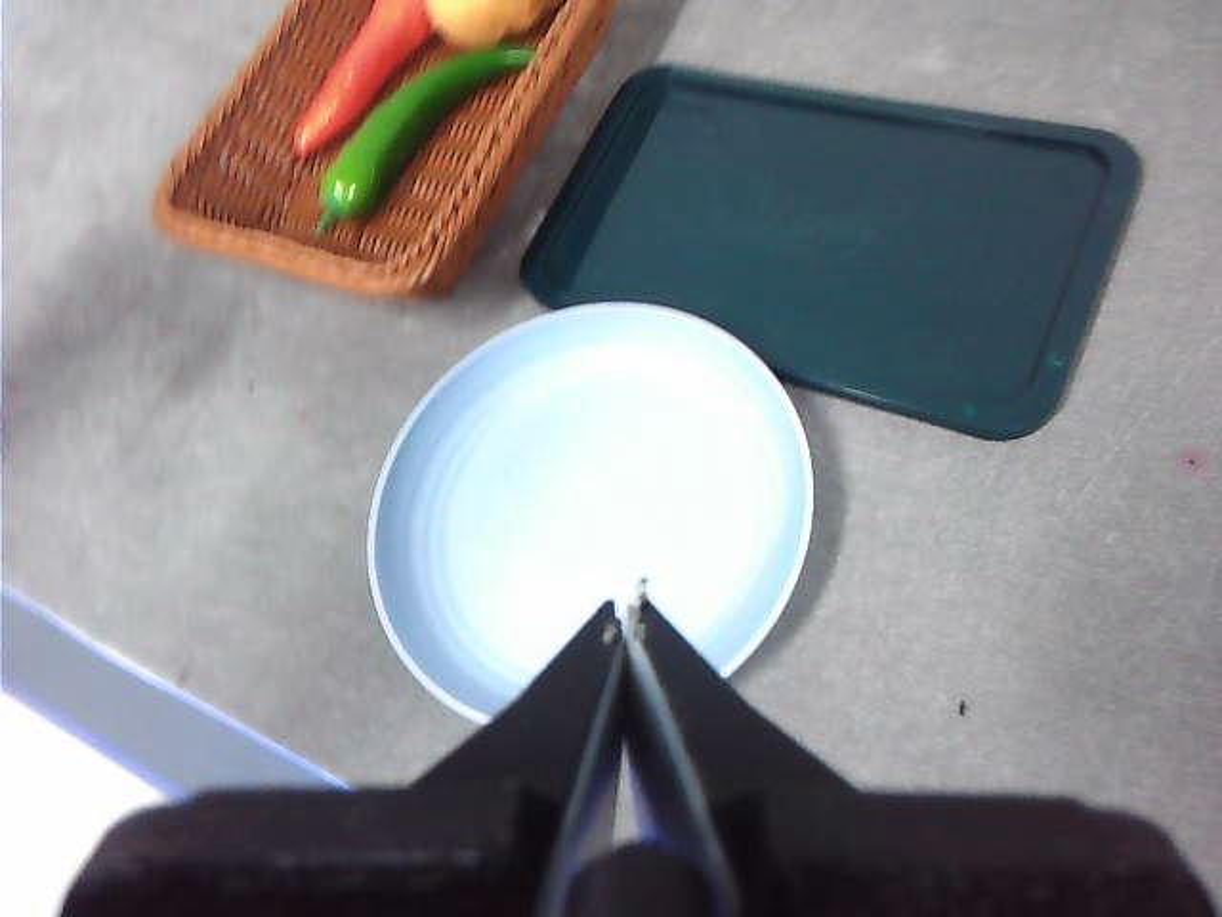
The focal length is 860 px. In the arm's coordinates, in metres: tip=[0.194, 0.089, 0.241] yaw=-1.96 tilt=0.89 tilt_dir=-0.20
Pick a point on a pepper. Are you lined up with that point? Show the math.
Pepper: at (371, 161)
Where the gripper would land if it went straight down: (764, 829)
Offset right in the image ≈ -0.181 m
Offset up in the image ≈ 0.329 m
Image right, in the arm's axes = (cos(yaw), sin(yaw)) = (cos(-1.96), sin(-1.96)) = (-0.379, -0.925)
Image up, in the arm's axes = (-sin(yaw), cos(yaw)) = (0.925, -0.379)
Move = offset right × image right + offset up × image up = -0.181 × (-0.379, -0.925) + 0.329 × (0.925, -0.379) = (0.373, 0.043) m
Goal = tip + move = (0.194, 0.089) + (0.373, 0.043) = (0.567, 0.132) m
Length of the move = √(0.373² + 0.043²) = 0.375 m
Lined up (within 0.02 m)? 0.375 ≥ 0.02, so no
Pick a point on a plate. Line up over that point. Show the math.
Plate: at (613, 447)
Where the gripper would land if it went straight down: (764, 829)
Offset right in the image ≈ -0.058 m
Offset up in the image ≈ 0.164 m
Image right, in the arm's axes = (cos(yaw), sin(yaw)) = (cos(-1.96), sin(-1.96)) = (-0.379, -0.925)
Image up, in the arm's axes = (-sin(yaw), cos(yaw)) = (0.925, -0.379)
Move = offset right × image right + offset up × image up = -0.058 × (-0.379, -0.925) + 0.164 × (0.925, -0.379) = (0.174, -0.009) m
Goal = tip + move = (0.194, 0.089) + (0.174, -0.009) = (0.368, 0.080) m
Length of the move = √(0.174² + (-0.009)²) = 0.174 m
Lined up to begin with (within 0.02 m)? 0.174 ≥ 0.02, so no
